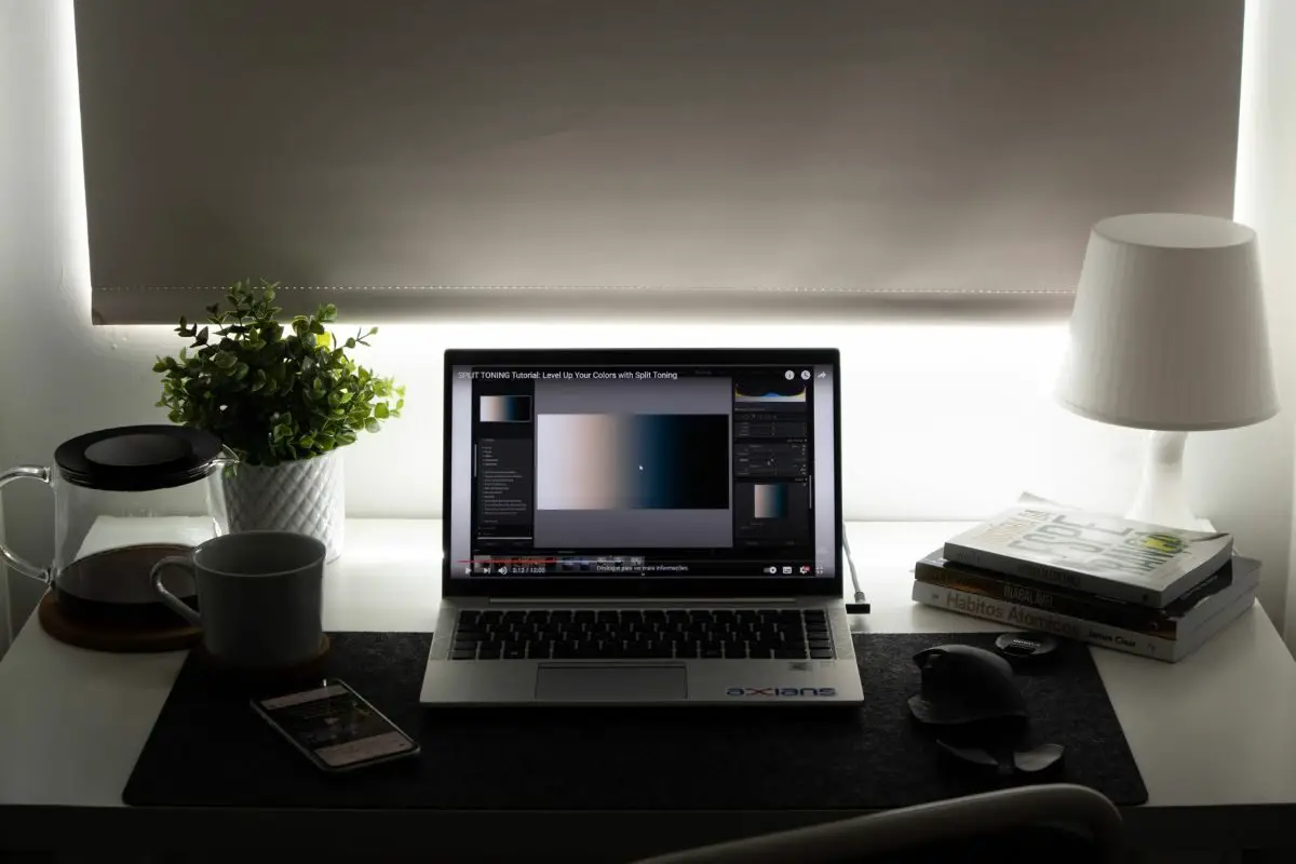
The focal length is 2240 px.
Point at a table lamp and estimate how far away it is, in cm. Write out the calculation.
Location: (1169, 343)
Endpoints: (1166, 525), (1172, 214)
Span in pixels = sqrt((1172 - 1166)**2 + (525 - 214)**2) = 311 px
True span ~ 25.4 cm
Distance from the camera = focal length * true span / span in pixels = 2240 * 25.4 / 311 = 182.9 cm
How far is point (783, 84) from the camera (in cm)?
195.3
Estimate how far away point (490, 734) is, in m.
1.643
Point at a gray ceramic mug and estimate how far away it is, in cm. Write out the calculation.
Location: (254, 597)
Endpoints: (151, 570), (320, 616)
Span in pixels = sqrt((320 - 151)**2 + (616 - 570)**2) = 175 px
True span ~ 13.3 cm
Distance from the camera = focal length * true span / span in pixels = 2240 * 13.3 / 175 = 170.2 cm
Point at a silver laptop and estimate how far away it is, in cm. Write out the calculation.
Location: (642, 531)
Endpoints: (443, 539), (840, 527)
Span in pixels = sqrt((840 - 443)**2 + (539 - 527)**2) = 397 px
True span ~ 32.6 cm
Distance from the camera = focal length * true span / span in pixels = 2240 * 32.6 / 397 = 183.9 cm
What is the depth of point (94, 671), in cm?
173.1
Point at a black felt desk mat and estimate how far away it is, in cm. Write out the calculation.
Location: (620, 742)
Endpoints: (145, 751), (1125, 742)
Span in pixels = sqrt((1125 - 145)**2 + (751 - 742)**2) = 980 px
True span ~ 71.0 cm
Distance from the camera = focal length * true span / span in pixels = 2240 * 71.0 / 980 = 162.3 cm
